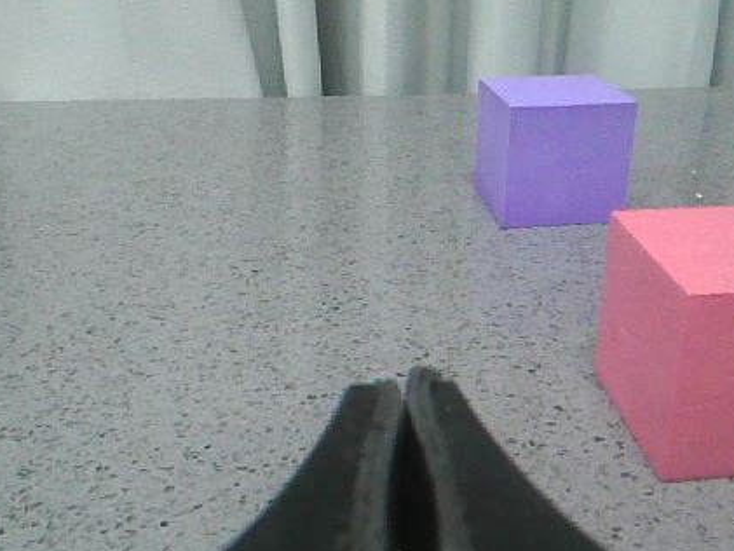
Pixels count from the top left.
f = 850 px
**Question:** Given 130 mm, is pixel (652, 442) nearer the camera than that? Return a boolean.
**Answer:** False

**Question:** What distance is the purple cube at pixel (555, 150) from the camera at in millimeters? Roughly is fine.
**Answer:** Roughly 389 mm

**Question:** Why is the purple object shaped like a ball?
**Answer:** It isn't; it's shaped like a cube.

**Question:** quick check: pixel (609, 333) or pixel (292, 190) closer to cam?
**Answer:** Pixel (609, 333)

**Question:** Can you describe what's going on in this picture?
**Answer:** A gripper reaches in from the bottom over a grey speckled surface. Two plain blocks sit on the right side, a purple one farther back and a pinkish-red one nearer and partly cut off by the edge. Behind the surface there is a pale, curtain-like backdrop.

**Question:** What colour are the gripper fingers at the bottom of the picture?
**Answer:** Dark grey to black

